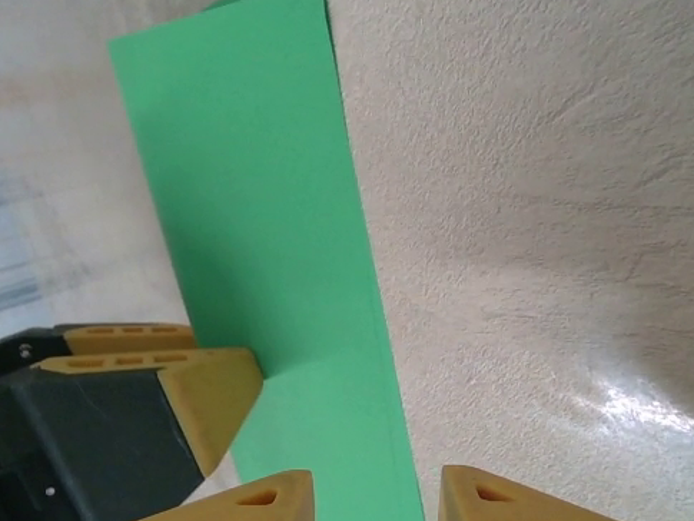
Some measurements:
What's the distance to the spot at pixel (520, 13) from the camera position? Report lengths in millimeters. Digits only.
90
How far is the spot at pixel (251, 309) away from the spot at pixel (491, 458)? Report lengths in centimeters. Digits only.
9.3
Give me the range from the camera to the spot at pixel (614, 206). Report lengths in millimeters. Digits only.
87
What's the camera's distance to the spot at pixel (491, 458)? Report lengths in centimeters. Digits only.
12.8
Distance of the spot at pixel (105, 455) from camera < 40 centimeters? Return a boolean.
true
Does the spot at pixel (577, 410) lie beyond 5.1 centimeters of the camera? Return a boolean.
true
